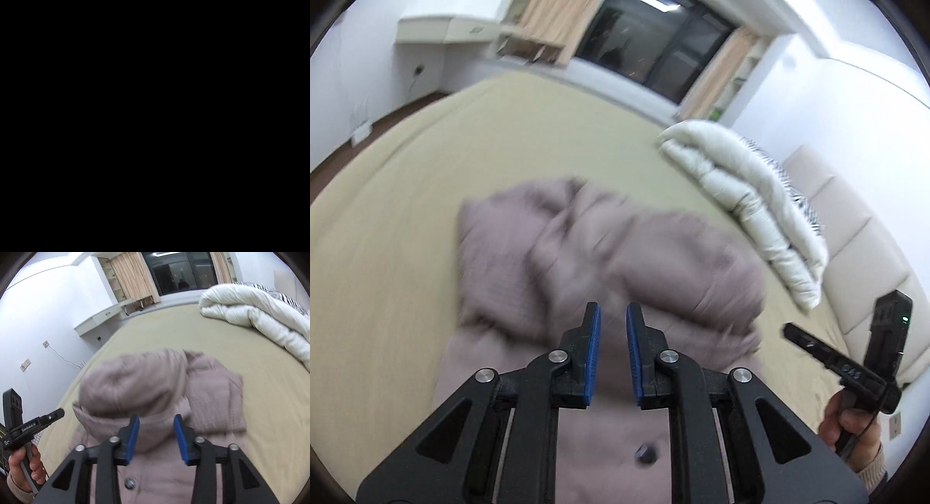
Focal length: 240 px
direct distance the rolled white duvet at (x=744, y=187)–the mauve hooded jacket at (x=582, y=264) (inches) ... 31.0
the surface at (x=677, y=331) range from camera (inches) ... 7.6
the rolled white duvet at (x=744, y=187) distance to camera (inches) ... 30.1
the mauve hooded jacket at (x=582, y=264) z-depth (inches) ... 8.4
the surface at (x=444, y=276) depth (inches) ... 9.9
